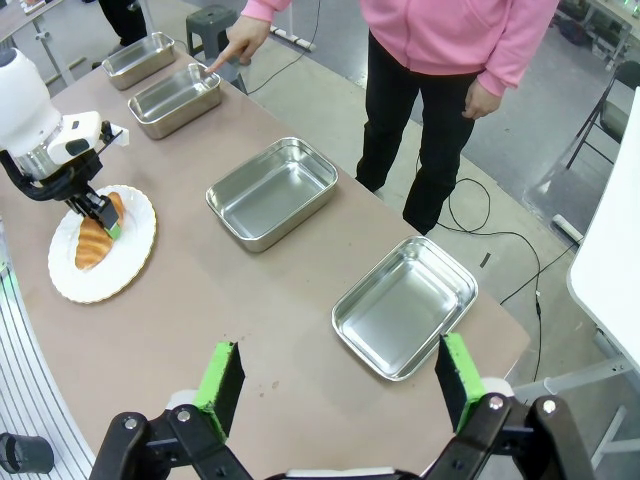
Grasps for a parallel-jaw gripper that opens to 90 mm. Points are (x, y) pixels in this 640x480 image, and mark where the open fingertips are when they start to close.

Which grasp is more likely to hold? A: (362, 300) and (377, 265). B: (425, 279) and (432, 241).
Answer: B

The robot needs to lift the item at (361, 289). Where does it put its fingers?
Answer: [[364, 268], [383, 288]]

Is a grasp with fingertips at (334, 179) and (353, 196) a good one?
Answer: No

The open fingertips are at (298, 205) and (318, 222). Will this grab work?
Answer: Yes

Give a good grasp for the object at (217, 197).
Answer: [[212, 235], [237, 216]]

